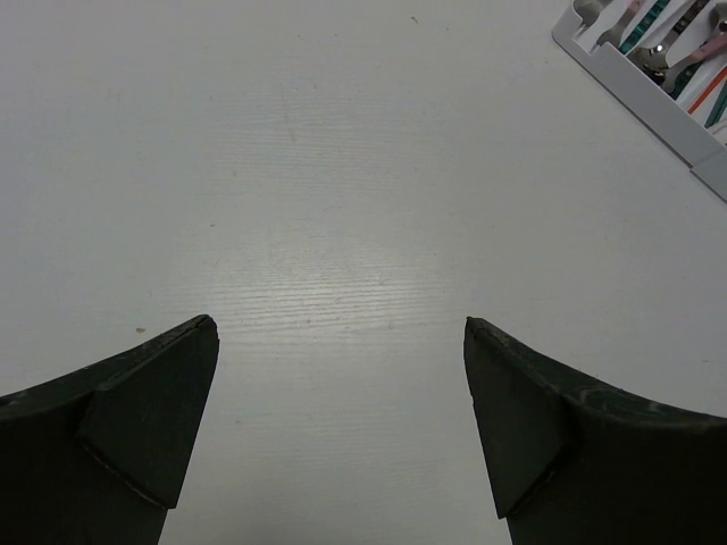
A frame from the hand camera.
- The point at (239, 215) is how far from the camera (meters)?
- Roughly 0.380 m
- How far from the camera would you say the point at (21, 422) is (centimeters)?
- Roughly 6.4 cm
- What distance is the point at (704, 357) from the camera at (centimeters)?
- Roughly 41.0 cm
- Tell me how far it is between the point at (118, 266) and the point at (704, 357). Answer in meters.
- Roughly 0.524 m
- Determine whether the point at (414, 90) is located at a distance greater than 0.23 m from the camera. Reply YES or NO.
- YES
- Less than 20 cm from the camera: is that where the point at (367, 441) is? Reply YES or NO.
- NO
